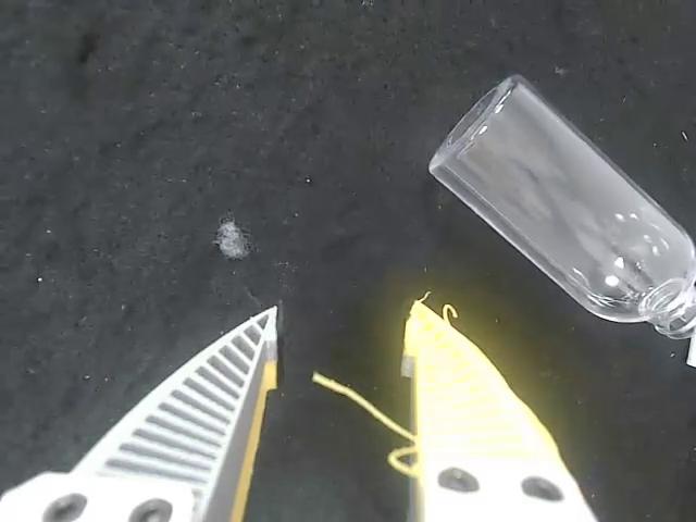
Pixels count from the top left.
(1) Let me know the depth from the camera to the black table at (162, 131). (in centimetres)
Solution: approx. 16.4 cm
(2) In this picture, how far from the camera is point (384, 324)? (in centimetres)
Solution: approx. 17.7 cm
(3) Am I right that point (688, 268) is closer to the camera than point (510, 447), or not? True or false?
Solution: false
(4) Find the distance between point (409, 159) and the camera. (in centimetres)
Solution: approx. 18.2 cm
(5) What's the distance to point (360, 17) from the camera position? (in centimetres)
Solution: approx. 18.1 cm
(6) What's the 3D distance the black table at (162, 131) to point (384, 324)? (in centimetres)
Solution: approx. 10.0 cm
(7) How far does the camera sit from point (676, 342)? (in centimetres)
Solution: approx. 20.2 cm
